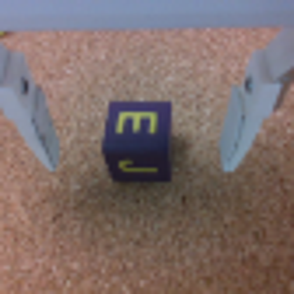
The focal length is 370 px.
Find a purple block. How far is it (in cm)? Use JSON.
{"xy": [138, 145], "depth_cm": 18.3}
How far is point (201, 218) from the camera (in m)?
0.201
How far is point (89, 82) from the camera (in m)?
0.262
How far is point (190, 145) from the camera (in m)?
0.227
